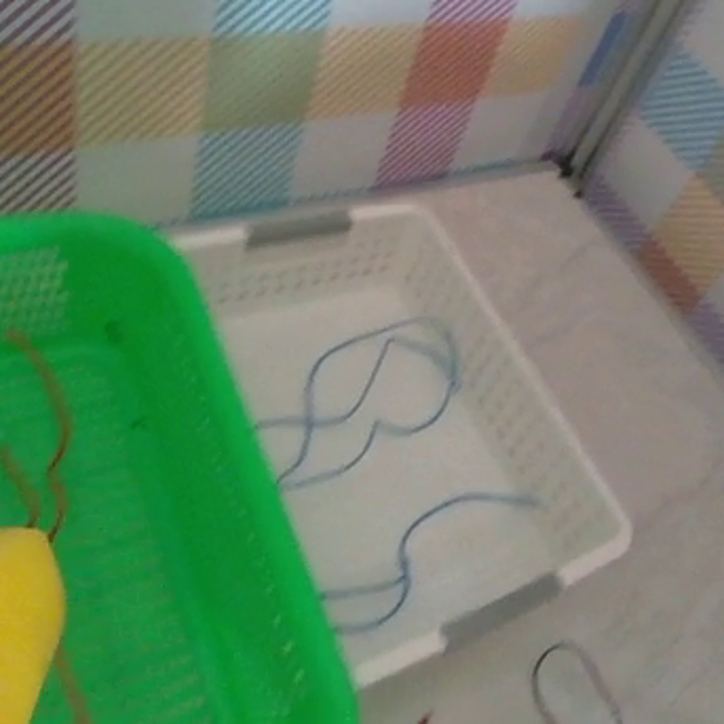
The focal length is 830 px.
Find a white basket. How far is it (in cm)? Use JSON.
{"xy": [298, 286], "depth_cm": 62.6}
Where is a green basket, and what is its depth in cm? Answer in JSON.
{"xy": [199, 640], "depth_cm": 45.5}
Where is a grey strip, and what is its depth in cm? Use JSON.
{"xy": [547, 587], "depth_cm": 46.2}
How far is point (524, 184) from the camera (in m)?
0.837
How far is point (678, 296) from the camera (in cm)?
86.2
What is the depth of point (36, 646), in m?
0.090
